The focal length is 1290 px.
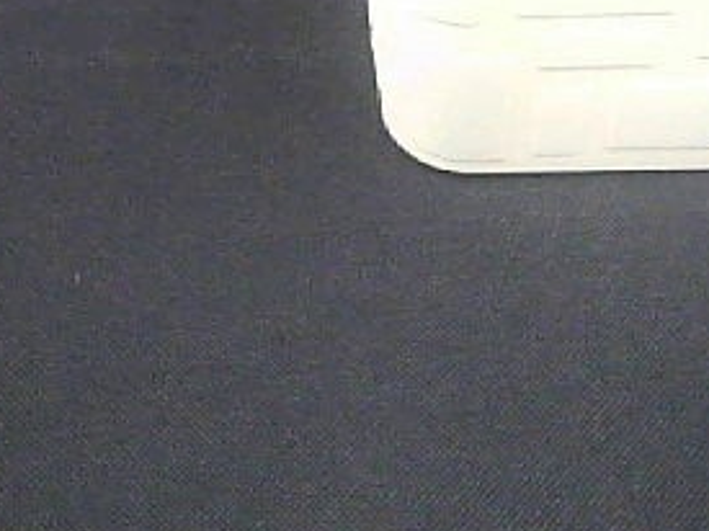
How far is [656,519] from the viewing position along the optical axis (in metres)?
0.384

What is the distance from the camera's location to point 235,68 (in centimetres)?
49.0

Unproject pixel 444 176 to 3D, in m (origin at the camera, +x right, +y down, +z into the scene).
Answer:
(0.032, -0.032, 0.460)

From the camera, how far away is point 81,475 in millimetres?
395

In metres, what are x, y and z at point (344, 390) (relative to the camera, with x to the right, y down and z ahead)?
(-0.003, 0.039, 0.410)

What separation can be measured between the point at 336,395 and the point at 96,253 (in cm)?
9.9

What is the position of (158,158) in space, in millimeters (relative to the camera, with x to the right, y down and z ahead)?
(-71, -39, 465)

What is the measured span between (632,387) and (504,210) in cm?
8.0

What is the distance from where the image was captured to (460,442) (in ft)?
1.310

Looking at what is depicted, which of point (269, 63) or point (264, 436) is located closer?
point (264, 436)

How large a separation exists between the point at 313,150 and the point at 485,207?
67 mm

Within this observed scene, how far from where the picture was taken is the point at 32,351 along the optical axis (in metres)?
0.419

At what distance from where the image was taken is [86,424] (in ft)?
1.326

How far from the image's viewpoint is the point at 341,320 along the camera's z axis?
42.5 centimetres

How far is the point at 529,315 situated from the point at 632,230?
5.2cm

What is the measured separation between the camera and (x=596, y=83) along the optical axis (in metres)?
0.408

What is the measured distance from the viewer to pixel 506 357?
416mm

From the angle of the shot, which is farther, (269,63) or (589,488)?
(269,63)

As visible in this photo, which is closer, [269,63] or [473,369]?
[473,369]

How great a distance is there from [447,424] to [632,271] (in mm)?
87

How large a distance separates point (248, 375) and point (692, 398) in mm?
140
